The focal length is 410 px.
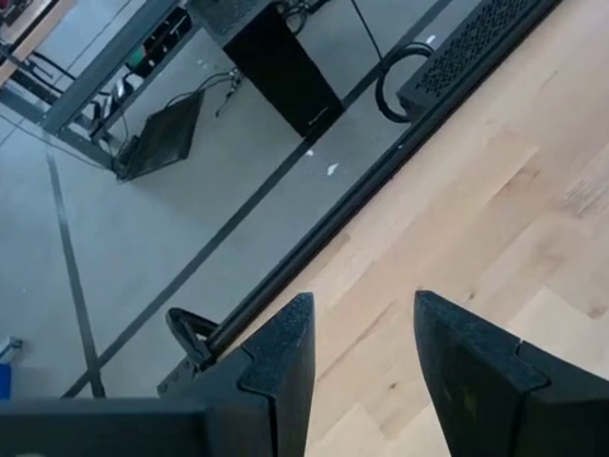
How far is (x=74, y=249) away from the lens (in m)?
2.51

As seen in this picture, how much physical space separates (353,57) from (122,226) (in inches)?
60.60

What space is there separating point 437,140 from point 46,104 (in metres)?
2.58

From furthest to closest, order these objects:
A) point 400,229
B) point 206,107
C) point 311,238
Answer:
point 206,107 > point 311,238 > point 400,229

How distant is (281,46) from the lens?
158.2 centimetres

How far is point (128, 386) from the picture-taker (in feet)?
5.74

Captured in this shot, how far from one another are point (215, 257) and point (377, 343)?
1.50m

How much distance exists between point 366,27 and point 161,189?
4.491 ft

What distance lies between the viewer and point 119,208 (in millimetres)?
2446

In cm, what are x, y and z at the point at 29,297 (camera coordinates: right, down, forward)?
(-164.2, 41.4, 251.0)

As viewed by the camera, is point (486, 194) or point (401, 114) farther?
point (401, 114)

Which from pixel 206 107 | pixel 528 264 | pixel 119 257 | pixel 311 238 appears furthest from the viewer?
pixel 206 107

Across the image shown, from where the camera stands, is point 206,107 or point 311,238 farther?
point 206,107

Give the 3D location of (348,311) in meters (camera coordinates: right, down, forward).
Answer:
(0.047, 0.089, 0.439)

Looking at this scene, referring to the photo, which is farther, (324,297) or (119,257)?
(119,257)

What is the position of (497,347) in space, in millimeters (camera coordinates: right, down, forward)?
(34, 21, 71)

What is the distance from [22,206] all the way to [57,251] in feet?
3.01

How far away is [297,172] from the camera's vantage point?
5.908 feet

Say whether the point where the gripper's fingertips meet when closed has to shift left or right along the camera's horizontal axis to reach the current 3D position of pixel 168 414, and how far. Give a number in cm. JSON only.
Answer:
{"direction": "left", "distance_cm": 2.7}

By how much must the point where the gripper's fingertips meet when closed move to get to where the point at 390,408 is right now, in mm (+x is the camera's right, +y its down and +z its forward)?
(64, 145, 263)

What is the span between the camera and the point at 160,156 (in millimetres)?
2432

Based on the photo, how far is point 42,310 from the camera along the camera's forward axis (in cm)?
238.4

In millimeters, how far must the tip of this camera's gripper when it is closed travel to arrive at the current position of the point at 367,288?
339

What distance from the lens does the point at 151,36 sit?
2451mm

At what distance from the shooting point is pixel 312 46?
219.4cm

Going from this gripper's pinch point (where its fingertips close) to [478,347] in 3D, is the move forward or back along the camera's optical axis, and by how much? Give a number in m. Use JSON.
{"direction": "back", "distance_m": 0.038}

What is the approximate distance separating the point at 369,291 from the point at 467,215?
0.13 meters
